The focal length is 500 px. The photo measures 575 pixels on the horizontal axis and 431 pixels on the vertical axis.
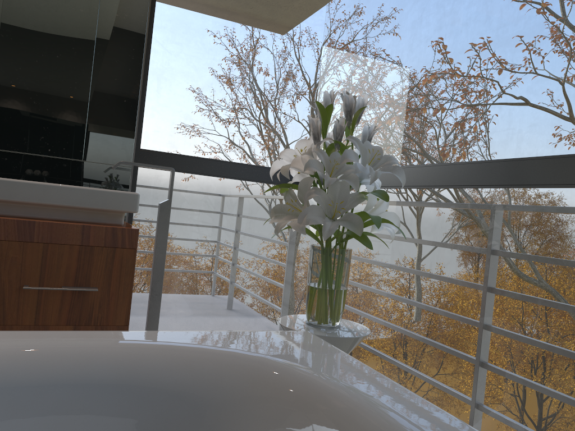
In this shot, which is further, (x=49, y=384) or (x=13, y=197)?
(x=13, y=197)

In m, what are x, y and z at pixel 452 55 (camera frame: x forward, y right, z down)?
(3.89, 1.29, -1.21)

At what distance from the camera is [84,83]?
2.35 m

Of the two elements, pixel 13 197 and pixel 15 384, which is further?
pixel 13 197

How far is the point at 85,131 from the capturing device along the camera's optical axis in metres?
2.36

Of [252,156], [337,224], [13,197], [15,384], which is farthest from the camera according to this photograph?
[252,156]

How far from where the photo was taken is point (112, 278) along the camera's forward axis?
6.60 feet

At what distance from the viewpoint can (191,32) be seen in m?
5.06

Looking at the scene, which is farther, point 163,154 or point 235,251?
point 235,251

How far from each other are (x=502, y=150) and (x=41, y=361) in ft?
10.4

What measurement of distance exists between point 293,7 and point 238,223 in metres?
3.83

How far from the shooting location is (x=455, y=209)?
1305 centimetres

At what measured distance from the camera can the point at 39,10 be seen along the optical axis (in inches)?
89.2

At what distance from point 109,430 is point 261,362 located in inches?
13.3

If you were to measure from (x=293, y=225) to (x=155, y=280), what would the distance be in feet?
3.33

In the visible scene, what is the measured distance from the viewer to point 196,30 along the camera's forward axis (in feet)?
16.9

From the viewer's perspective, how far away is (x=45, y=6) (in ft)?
7.47

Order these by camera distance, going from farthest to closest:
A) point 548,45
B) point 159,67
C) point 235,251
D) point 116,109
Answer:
1. point 235,251
2. point 159,67
3. point 548,45
4. point 116,109

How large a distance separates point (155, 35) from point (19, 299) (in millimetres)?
3721

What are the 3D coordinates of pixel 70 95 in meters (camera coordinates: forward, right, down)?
(2.33, -1.02, -0.54)

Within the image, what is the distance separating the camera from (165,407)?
1.05 meters

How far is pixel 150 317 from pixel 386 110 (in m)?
19.3

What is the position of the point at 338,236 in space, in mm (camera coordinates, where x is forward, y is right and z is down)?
(1569, 160, 82)
